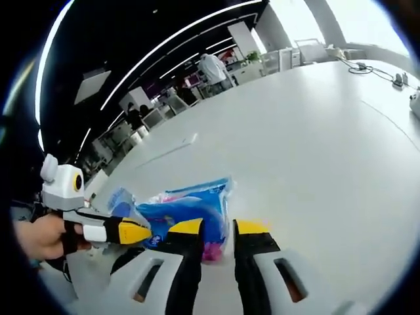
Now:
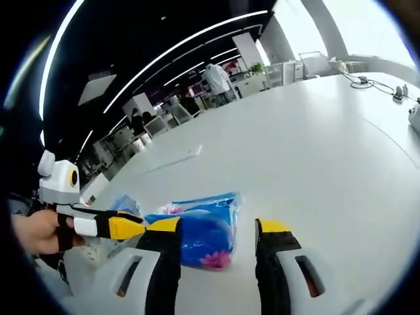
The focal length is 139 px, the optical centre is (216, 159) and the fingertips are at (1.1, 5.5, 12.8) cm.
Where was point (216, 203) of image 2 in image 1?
[209, 190]
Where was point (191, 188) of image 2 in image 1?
[185, 176]
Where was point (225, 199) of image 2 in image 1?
[218, 185]
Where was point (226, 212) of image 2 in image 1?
[216, 198]
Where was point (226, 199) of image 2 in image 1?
[219, 185]
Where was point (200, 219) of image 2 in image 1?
[191, 207]
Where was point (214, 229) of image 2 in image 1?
[206, 217]
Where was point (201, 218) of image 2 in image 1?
[192, 206]
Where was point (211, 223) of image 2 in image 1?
[203, 211]
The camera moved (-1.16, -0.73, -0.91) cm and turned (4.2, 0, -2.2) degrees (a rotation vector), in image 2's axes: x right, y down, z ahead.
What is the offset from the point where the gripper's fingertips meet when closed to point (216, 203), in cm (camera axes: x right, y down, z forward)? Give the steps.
Same point in image 1: (209, 190)
Lens distortion: small
Without the rotation = (209, 190) rotated by (-4.2, 0, 2.2) degrees = (207, 201)
Shift in x = 207 − 216 = -9 px, too small to triangulate
Depth ≈ 19.1 cm
Right of the camera ≈ -0.1 cm
Down from the camera ≈ 6.2 cm
From the fingertips = (right, down, depth) − fingertips = (-0.1, 6.2, 19.1) − (1.1, 5.5, 12.8) = (-1.2, 0.7, 6.3) cm
Between the fingers? no
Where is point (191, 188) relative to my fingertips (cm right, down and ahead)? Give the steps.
Same point in image 1: (185, 176)
Lens distortion: small
Without the rotation = (185, 176) rotated by (-4.2, 0, 2.2) degrees = (184, 185)
Shift in x = 184 − 191 = -7 px, too small to triangulate
Depth ≈ 26.6 cm
Right of the camera = (x − centre x) × depth / focal length = (191 − 216) × 26.6 / 139 = -4.8 cm
Down from the camera = (y − centre y) × depth / focal length = (188 − 159) × 26.6 / 139 = 5.5 cm
From the fingertips = (right, down, depth) − fingertips = (-4.8, 5.5, 26.6) − (1.1, 5.5, 12.8) = (-5.9, 0.0, 13.8) cm
Between the fingers? no
